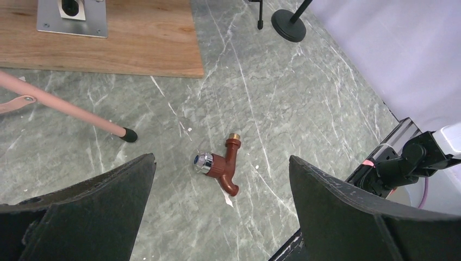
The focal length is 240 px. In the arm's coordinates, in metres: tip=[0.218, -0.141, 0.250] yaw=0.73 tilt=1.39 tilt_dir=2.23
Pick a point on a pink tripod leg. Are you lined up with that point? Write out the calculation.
Pink tripod leg: at (18, 86)
Spot straight below the gripper: (163, 213)
Gap right in the picture ≈ -0.166 m
Gap up in the picture ≈ 0.081 m
Picture right, in the arm's axes = (cos(yaw), sin(yaw)) = (cos(0.73), sin(0.73)) = (0.745, 0.667)
Picture up, in the arm's axes = (-sin(yaw), cos(yaw)) = (-0.667, 0.745)
Move = gap right × picture right + gap up × picture up = -0.166 × (0.745, 0.667) + 0.081 × (-0.667, 0.745) = (-0.178, -0.050) m
Goal = tip + move = (0.218, -0.141) + (-0.178, -0.050) = (0.040, -0.191) m
Length of the move = √((-0.178)² + (-0.050)²) = 0.185 m
Lined up (within 0.02 m)? 0.185 ≥ 0.02, so no
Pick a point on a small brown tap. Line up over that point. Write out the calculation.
Small brown tap: at (213, 165)
Spot straight below the gripper: (163, 213)
Gap right in the picture ≈ 0.063 m
Gap up in the picture ≈ 0.073 m
Picture right, in the arm's axes = (cos(yaw), sin(yaw)) = (cos(0.73), sin(0.73)) = (0.745, 0.667)
Picture up, in the arm's axes = (-sin(yaw), cos(yaw)) = (-0.667, 0.745)
Move = gap right × picture right + gap up × picture up = 0.063 × (0.745, 0.667) + 0.073 × (-0.667, 0.745) = (-0.002, 0.096) m
Goal = tip + move = (0.218, -0.141) + (-0.002, 0.096) = (0.216, -0.045) m
Length of the move = √((-0.002)² + 0.096²) = 0.096 m
Lined up already (within 0.02 m)? 0.096 ≥ 0.02, so no
